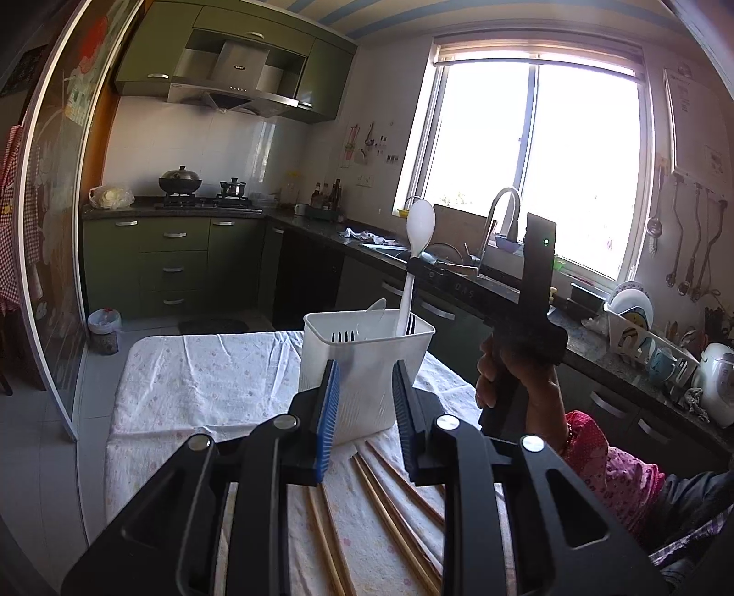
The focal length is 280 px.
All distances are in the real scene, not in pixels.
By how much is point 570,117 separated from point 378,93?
1.338 meters

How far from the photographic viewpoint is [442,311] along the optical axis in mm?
851

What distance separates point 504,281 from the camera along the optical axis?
118.4cm

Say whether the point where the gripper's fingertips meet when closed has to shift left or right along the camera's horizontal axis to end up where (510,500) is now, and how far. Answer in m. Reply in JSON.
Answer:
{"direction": "right", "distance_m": 0.041}

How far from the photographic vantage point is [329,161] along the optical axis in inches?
80.08

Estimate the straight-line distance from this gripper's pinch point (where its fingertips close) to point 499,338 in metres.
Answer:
0.130

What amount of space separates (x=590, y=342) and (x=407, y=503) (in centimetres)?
78.7

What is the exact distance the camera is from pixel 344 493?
9.90 inches

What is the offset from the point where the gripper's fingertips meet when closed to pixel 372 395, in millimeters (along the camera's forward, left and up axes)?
(168, -9, -70)

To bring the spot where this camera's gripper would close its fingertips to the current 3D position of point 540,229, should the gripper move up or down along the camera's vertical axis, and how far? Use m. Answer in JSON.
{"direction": "up", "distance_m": 0.093}

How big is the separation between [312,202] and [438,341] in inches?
59.74

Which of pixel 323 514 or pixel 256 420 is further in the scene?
pixel 256 420

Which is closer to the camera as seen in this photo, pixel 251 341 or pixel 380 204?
pixel 251 341

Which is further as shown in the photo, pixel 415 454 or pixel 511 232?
pixel 511 232

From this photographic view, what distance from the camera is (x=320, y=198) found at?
1.940m

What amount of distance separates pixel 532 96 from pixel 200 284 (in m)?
2.316

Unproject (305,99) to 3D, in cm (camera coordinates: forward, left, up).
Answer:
(168.3, 43.8, 150.2)

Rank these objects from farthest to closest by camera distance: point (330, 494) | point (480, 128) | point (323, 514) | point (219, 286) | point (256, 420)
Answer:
point (219, 286) → point (480, 128) → point (256, 420) → point (330, 494) → point (323, 514)

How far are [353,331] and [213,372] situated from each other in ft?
0.793

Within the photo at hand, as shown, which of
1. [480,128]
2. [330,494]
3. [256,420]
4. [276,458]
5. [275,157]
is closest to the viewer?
[276,458]

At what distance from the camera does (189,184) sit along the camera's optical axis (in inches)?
57.51

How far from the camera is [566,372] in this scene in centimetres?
57.8

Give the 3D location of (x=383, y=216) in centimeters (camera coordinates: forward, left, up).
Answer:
(177.3, -12.4, 54.8)

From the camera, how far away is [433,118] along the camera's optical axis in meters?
1.517

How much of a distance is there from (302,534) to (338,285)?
3.596 feet

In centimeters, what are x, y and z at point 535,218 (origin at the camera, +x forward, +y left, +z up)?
(19.7, -14.3, 6.9)

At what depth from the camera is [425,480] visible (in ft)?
0.217
